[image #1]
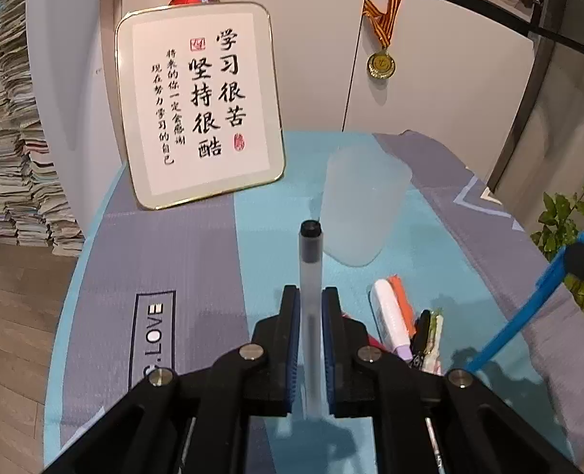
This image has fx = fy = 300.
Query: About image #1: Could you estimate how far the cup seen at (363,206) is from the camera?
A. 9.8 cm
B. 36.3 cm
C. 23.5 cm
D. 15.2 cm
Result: C
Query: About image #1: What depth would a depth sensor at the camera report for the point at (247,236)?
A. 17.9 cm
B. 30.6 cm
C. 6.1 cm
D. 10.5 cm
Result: B
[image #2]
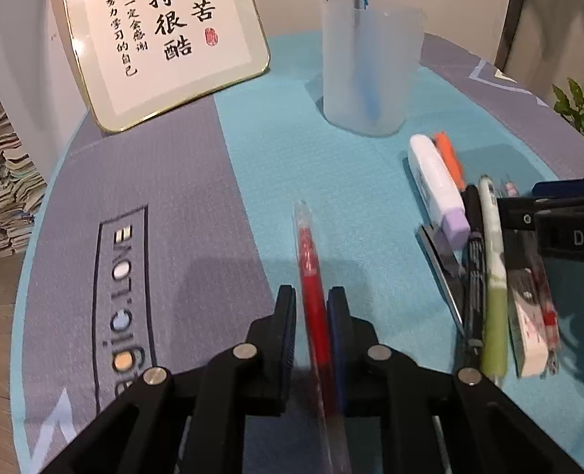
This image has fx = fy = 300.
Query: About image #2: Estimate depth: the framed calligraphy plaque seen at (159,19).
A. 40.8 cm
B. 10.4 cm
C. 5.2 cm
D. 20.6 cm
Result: D
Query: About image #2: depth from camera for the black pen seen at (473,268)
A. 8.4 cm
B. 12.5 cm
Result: B
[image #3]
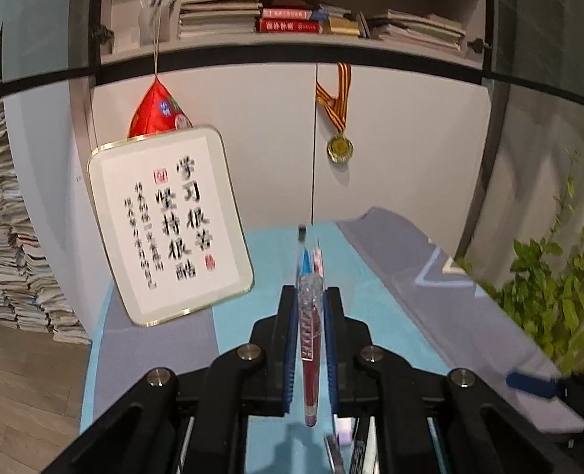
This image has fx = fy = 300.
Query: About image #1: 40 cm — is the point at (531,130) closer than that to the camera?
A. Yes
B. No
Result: B
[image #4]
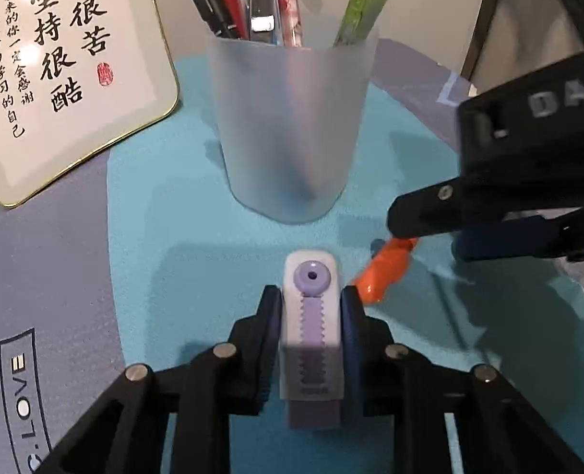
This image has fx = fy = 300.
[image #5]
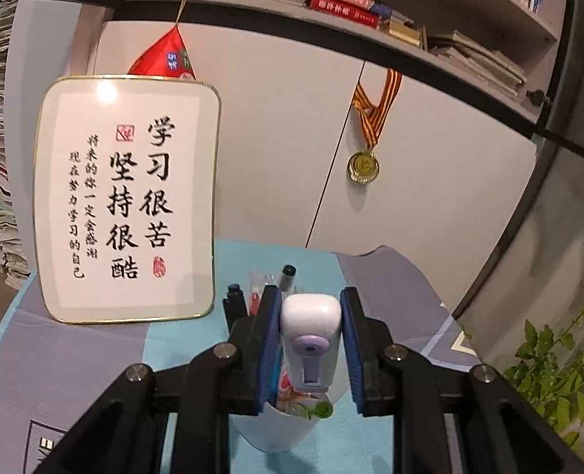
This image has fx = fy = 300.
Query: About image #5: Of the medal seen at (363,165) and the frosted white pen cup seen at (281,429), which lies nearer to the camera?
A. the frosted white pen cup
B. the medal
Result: A
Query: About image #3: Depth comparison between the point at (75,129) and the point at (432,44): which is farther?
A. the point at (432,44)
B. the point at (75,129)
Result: A
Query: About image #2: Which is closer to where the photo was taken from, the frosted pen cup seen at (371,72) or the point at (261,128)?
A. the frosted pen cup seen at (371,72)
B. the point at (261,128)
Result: A
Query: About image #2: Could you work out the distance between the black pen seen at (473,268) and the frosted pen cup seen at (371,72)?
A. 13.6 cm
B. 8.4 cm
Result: A
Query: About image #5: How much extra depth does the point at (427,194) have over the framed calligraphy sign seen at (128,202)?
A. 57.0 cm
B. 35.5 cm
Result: B
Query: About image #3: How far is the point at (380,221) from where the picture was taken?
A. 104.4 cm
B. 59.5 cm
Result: B
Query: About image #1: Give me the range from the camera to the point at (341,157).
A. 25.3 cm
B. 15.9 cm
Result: A
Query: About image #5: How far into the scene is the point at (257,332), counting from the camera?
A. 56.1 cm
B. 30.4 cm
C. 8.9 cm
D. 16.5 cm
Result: C
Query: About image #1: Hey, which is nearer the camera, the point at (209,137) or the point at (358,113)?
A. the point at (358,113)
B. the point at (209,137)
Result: B
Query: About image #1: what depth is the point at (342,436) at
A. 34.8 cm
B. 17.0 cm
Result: B
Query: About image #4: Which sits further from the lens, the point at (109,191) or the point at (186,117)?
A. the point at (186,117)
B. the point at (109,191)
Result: A
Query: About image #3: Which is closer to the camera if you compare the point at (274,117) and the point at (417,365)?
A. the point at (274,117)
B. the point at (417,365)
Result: B
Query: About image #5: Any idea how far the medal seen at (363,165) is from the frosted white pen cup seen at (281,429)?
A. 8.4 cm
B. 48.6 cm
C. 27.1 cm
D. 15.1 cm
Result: B
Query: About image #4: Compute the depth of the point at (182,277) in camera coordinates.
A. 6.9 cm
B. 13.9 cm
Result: B
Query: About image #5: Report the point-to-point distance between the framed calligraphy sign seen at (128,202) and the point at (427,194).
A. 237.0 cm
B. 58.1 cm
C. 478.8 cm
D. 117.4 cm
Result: B
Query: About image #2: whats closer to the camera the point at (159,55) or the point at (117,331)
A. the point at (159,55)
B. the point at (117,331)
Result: B
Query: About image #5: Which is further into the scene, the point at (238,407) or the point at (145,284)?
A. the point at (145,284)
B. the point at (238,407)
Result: A
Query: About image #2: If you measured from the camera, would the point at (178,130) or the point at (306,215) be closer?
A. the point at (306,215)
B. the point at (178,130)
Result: A
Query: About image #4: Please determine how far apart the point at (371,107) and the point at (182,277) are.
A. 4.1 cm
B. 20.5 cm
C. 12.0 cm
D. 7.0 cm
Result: B
